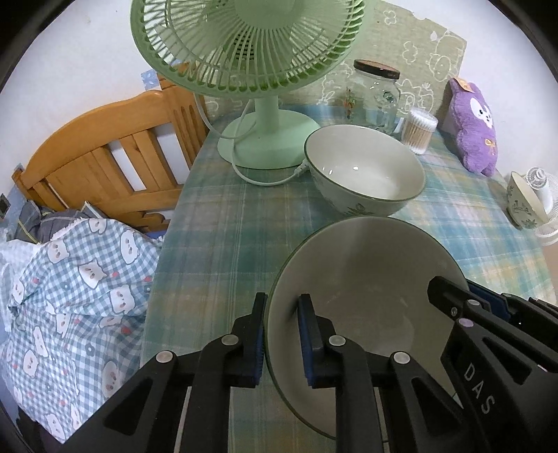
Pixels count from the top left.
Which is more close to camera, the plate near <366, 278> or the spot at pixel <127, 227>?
the plate near <366, 278>

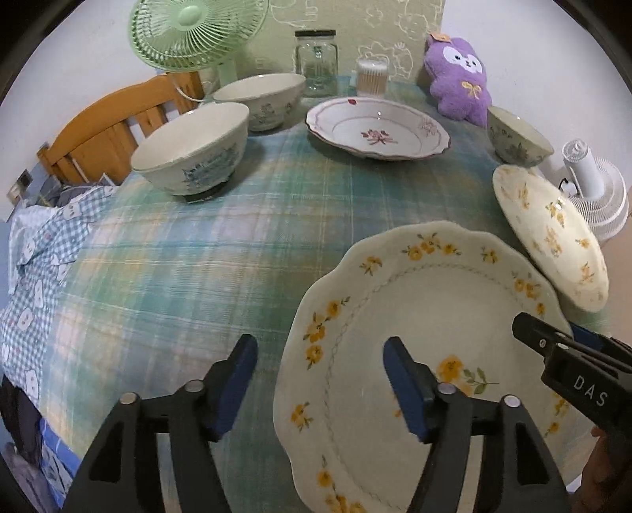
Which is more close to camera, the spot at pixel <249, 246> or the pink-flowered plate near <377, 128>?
the spot at pixel <249, 246>

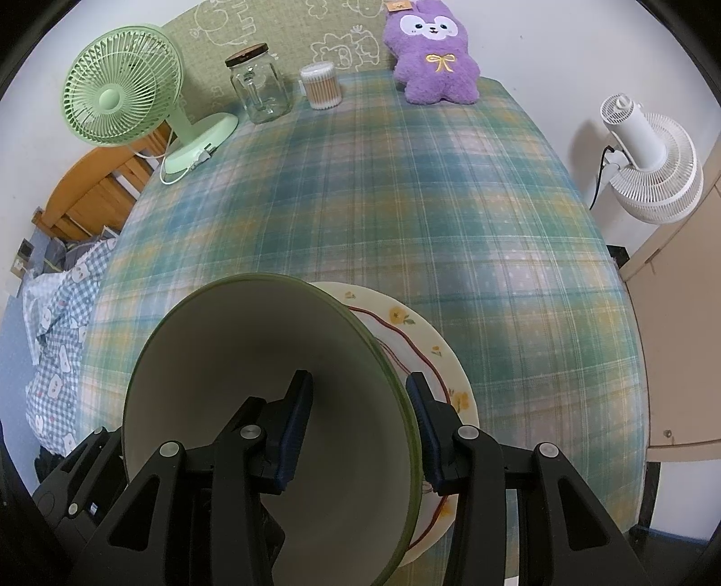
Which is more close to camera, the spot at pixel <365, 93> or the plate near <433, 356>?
the plate near <433, 356>

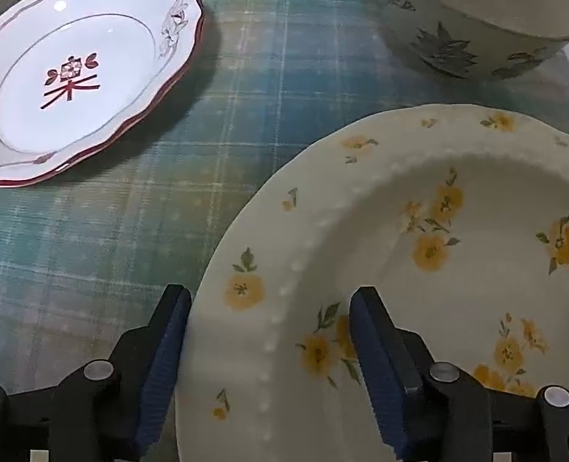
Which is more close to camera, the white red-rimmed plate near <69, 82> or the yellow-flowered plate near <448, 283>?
the yellow-flowered plate

